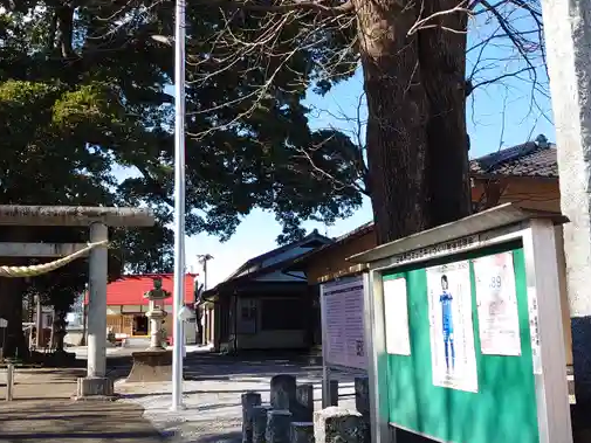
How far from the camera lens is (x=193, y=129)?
21.5m

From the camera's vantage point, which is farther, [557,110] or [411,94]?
[411,94]

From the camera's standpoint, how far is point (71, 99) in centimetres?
1757

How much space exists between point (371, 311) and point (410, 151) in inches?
90.8

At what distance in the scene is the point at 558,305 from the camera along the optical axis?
333 cm

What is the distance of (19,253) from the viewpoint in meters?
14.8

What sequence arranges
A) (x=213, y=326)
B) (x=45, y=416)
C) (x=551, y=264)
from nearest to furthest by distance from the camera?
(x=551, y=264)
(x=45, y=416)
(x=213, y=326)

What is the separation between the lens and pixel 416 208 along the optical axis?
7.06 meters

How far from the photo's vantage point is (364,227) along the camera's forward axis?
1943cm

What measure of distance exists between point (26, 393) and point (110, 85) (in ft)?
27.3

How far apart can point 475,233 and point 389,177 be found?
11.0 feet

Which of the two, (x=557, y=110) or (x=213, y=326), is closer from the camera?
(x=557, y=110)

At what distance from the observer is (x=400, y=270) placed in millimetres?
5027

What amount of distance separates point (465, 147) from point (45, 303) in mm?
33814

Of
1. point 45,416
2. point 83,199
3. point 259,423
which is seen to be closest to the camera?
point 259,423

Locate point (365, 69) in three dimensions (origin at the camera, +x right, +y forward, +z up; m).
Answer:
(0.74, 7.37, 1.61)

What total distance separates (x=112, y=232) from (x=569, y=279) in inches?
824

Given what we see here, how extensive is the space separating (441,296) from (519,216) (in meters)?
1.03

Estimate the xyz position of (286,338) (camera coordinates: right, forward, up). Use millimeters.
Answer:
(-426, 31318, -5258)

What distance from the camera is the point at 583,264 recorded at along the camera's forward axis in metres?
4.99

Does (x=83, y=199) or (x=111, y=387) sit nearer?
(x=111, y=387)

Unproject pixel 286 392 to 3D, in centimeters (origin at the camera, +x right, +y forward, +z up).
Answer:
(-10, 748, -183)

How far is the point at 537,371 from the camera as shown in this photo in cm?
333
